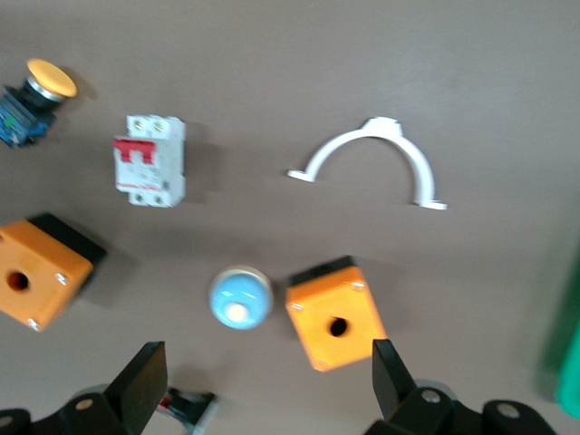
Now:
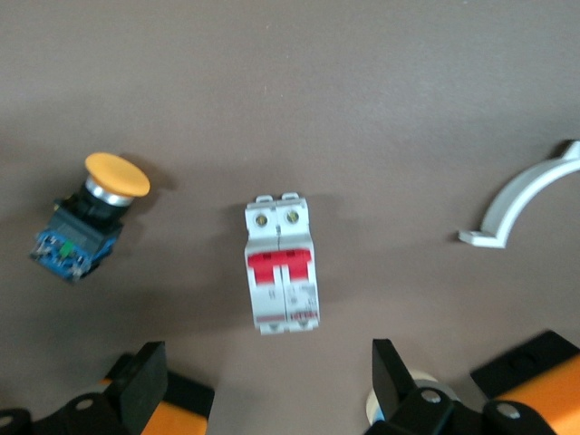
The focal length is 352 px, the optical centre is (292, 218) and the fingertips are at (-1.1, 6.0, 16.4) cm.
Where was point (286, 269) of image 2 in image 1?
[139, 154]
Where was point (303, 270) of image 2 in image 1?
[148, 156]
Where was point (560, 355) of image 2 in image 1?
[342, 267]
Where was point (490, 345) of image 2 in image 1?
[306, 258]
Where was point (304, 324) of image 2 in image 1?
[158, 201]
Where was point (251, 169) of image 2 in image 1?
[151, 95]
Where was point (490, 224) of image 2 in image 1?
[309, 165]
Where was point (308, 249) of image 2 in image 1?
[153, 143]
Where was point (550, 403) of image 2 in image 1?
[315, 288]
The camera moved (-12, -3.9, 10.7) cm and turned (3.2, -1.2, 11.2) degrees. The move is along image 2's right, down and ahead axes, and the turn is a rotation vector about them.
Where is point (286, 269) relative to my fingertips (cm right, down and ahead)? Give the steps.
Same point in image 1: (139, 154)
Lens distortion: small
Without the rotation = (139, 154) rotated by (-3.2, 1.2, -11.2) degrees = (141, 204)
Parallax in x = 141 − 286 = -145 px
Pixels from centre = 141 − 292 = -151 px
Depth = (focal length × move right − pixels from centre × move ahead) / parallax = (352 × (-12) − (-151) × 10.7) / (-145) = (-4224 − (-1615.7)) / (-145) = -2608.3 / (-145) = 18.0 cm
Right of the camera = (x − centre x) × depth / focal length = (286 − 292) × 18.0 / 352 = -0.3 cm
Down from the camera = (y − centre y) × depth / focal length = (269 − 218) × 18.0 / 352 = 2.6 cm
Offset = (right, down, depth) − fingertips = (-0.3, 2.6, 18.0) − (-1.1, 6.0, 16.4) = (0.8, -3.4, 1.6) cm
If I closed now, would that point be between the fingertips? no
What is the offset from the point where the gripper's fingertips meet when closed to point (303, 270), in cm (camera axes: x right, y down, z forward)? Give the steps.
Same point in image 1: (148, 156)
Lens distortion: small
Without the rotation = (148, 156) rotated by (-3.2, 1.2, -11.2) degrees = (150, 204)
Parallax in x = 150 − 303 = -153 px
Pixels from centre = 150 − 292 = -142 px
Depth = (focal length × move right − pixels from centre × move ahead) / parallax = (352 × (-12) − (-142) × 10.7) / (-153) = (-4224 − (-1519.4)) / (-153) = -2704.6 / (-153) = 17.7 cm
Right of the camera = (x − centre x) × depth / focal length = (303 − 292) × 17.7 / 352 = 0.6 cm
Down from the camera = (y − centre y) × depth / focal length = (270 − 218) × 17.7 / 352 = 2.6 cm
Offset = (right, down, depth) − fingertips = (0.6, 2.6, 17.7) − (-1.1, 6.0, 16.4) = (1.7, -3.4, 1.3) cm
If I closed now, would that point be between the fingertips? no
